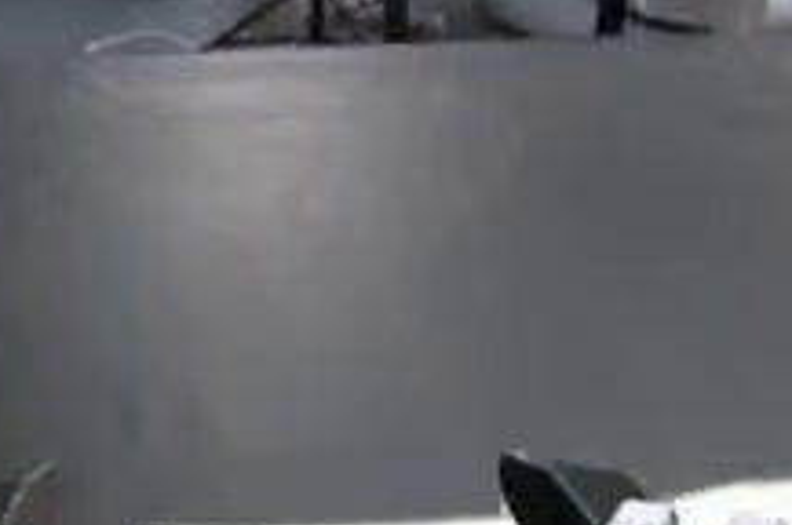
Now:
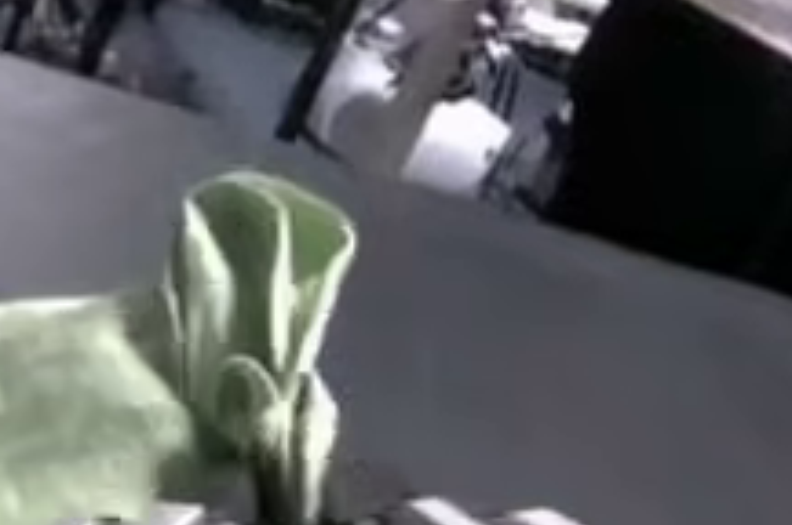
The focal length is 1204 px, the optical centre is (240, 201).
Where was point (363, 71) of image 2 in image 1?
out of view
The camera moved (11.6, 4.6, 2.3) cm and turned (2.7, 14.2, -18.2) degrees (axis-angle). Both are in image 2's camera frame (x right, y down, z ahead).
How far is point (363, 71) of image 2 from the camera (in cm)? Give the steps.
In image 1: out of view, so can't triangulate
Depth by eye: about 298.5 cm
